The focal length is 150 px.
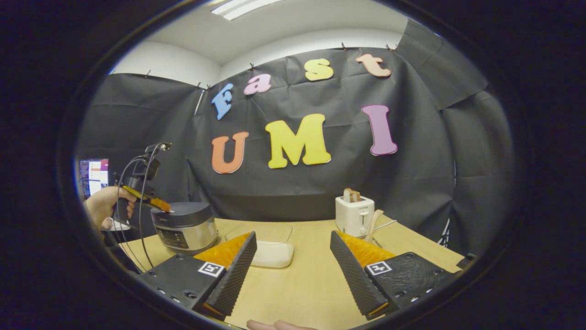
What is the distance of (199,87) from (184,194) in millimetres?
1129

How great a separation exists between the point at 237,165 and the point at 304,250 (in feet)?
2.300

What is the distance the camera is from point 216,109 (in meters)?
1.023

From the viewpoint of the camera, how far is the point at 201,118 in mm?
1028

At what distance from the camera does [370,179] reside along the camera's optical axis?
69.3 cm

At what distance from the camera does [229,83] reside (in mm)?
998

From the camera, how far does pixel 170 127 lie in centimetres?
84.8

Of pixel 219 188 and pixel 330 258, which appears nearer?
pixel 330 258

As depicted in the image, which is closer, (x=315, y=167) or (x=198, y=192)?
(x=315, y=167)

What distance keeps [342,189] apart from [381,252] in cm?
68.3

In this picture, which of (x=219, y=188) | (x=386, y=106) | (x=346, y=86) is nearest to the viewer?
(x=386, y=106)

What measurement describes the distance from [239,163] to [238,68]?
116.2cm

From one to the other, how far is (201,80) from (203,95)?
0.227 meters

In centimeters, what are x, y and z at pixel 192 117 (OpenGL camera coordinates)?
(-85.9, 61.6, -103.3)

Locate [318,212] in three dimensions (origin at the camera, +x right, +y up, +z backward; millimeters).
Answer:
(159, -207, -797)

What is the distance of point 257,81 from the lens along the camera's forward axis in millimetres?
913

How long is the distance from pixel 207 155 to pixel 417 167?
1.365m

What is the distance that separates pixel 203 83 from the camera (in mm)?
1037

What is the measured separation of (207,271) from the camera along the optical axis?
62 millimetres

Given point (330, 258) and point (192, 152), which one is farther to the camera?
point (192, 152)

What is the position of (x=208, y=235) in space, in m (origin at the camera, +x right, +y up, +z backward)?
(-0.282, -0.224, -0.439)

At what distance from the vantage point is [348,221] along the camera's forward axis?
51.8 centimetres

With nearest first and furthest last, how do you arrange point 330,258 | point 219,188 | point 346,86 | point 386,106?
point 330,258 → point 386,106 → point 346,86 → point 219,188
